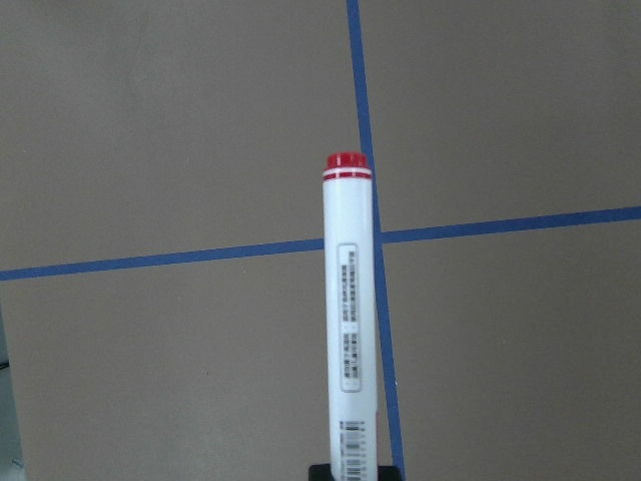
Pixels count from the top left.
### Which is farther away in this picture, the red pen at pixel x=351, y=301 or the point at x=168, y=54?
The point at x=168, y=54.

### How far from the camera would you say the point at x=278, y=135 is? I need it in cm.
42.3 cm.

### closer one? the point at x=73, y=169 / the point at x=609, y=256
The point at x=609, y=256.

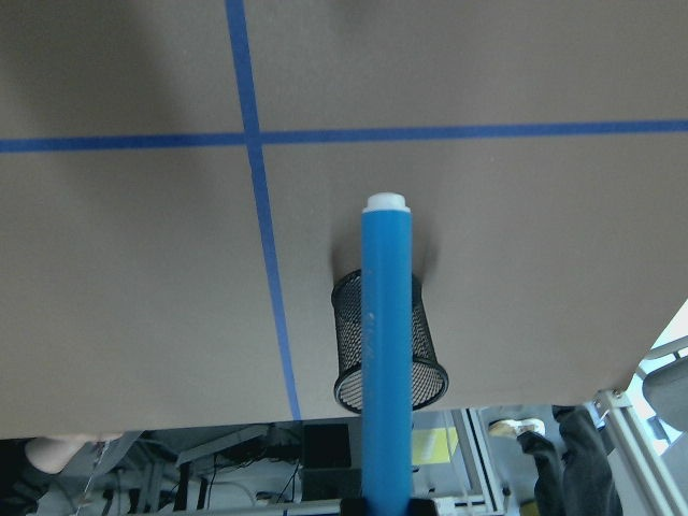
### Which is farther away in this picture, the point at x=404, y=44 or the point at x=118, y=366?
The point at x=118, y=366.

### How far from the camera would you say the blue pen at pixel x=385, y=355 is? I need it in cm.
14.0 cm.

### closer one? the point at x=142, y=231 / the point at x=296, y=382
The point at x=142, y=231.

